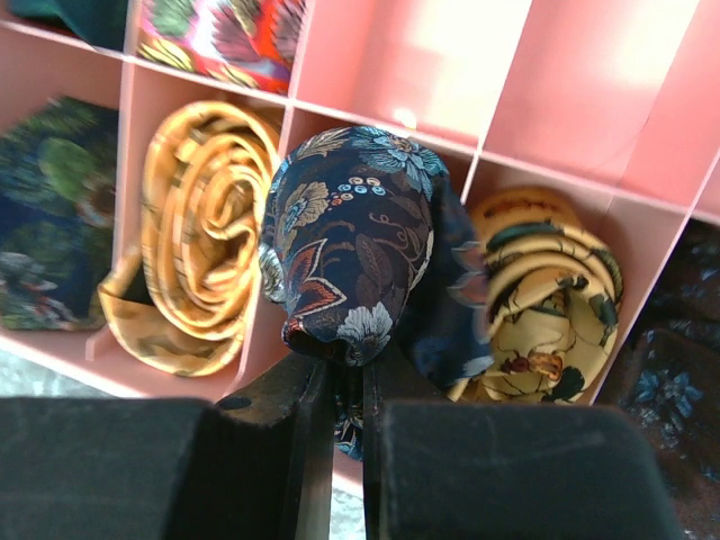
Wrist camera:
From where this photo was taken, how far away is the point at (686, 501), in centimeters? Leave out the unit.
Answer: 13.2
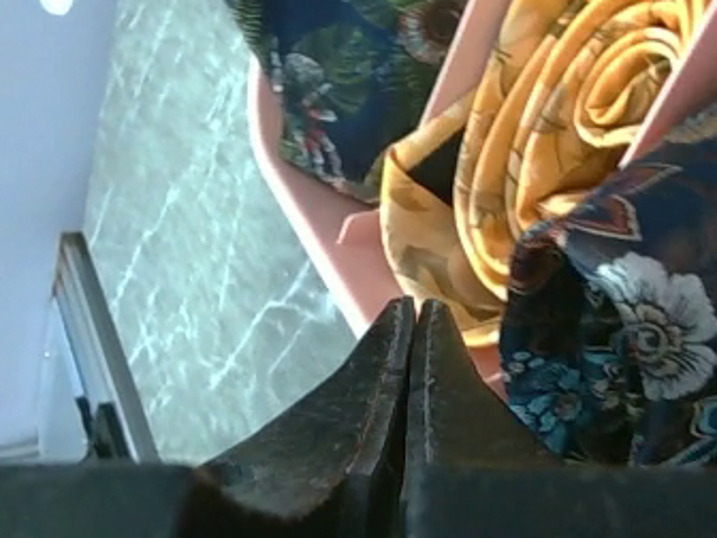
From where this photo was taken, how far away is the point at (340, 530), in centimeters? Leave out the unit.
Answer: 5.5
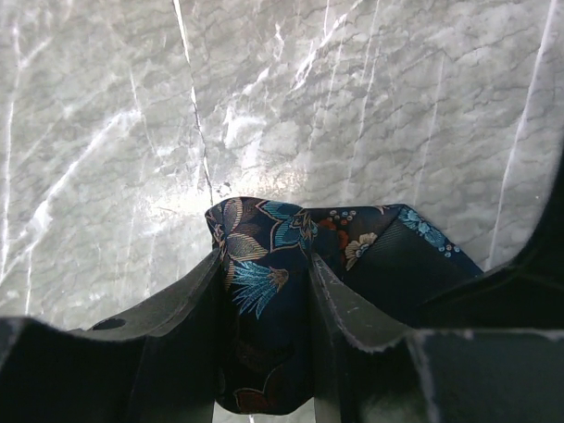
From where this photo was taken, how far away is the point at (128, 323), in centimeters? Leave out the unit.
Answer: 7.5
